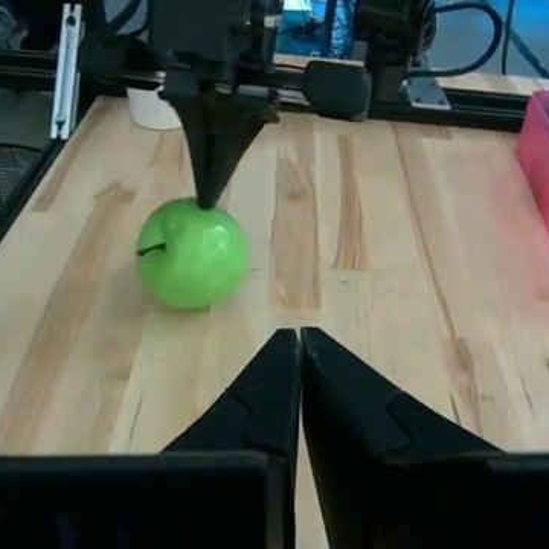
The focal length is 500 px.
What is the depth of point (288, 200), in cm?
49.3
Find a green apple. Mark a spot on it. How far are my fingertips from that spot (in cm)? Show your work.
Where the fingertips would meet: pixel (308, 355), depth ≈ 10.9 cm
Green apple: pixel (191, 246), depth ≈ 33.6 cm
Forward = object depth − fingertip depth = 33.6 − 10.9 = 22.7 cm
Right of the fingertips ≈ -5.7 cm
Down from the fingertips ≈ -3.5 cm
Total distance = √(forward² + right² + down²) = √(22.7² + (-5.7)² + (-3.5)²) = 23.7 cm
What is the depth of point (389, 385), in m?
0.078
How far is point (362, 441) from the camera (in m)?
0.063
